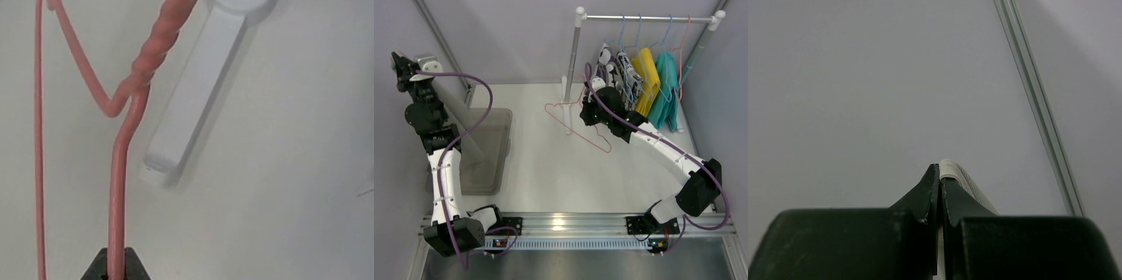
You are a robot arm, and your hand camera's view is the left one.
Estimate the camera's range to the spot at pixel (182, 105).
386 millimetres.
Find the distance between the spot at pixel (49, 278) and the camera.
369 millimetres.
Distance between the spot at pixel (182, 105) and the spot at pixel (198, 85) please
21 millimetres.
